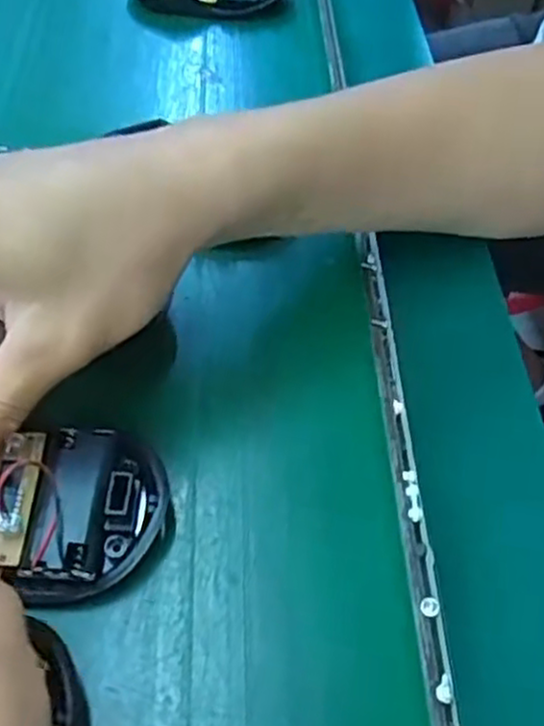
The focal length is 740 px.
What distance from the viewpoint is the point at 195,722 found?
0.695ft

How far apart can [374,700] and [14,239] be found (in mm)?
166

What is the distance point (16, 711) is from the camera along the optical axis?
0.523 feet

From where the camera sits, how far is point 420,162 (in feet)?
0.87

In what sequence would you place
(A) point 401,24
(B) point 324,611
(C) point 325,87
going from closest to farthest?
(B) point 324,611, (C) point 325,87, (A) point 401,24

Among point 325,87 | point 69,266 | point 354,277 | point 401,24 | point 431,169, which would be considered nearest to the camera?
point 69,266

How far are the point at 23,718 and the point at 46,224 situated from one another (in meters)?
0.12

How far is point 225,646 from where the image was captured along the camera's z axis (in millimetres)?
224

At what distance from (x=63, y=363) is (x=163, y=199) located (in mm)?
56

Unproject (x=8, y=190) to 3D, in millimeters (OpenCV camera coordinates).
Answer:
(-71, -47, 196)

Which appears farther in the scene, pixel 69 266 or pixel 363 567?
pixel 363 567

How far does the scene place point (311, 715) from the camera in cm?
21.7

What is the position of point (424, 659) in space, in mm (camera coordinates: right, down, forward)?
(46, 88, 228)

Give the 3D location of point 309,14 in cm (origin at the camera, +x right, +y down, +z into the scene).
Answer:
(2.2, -21.0, 43.0)

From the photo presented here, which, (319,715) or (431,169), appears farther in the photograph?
(431,169)

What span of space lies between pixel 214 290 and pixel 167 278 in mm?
81

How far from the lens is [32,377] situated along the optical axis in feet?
0.71

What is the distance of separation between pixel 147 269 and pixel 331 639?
124 millimetres

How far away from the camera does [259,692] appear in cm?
21.7

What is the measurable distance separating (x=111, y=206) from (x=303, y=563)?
12.6 centimetres

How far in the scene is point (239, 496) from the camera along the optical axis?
25.3 cm

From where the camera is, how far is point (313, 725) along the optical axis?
0.21 metres

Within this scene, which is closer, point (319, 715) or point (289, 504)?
point (319, 715)
